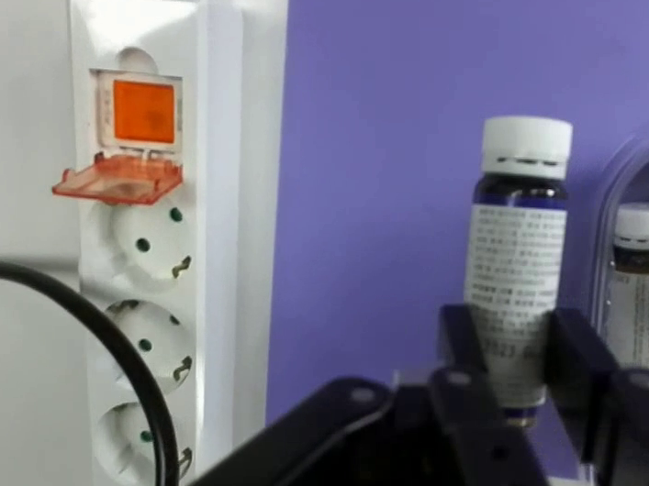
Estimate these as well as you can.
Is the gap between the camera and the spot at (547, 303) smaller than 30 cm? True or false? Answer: true
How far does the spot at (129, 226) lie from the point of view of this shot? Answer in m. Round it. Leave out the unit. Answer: 0.27
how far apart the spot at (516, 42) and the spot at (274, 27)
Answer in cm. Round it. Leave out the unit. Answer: 9
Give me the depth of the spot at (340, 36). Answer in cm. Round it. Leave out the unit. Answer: 26
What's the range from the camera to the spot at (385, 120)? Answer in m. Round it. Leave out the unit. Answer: 0.26
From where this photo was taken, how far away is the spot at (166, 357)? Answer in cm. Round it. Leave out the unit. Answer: 28
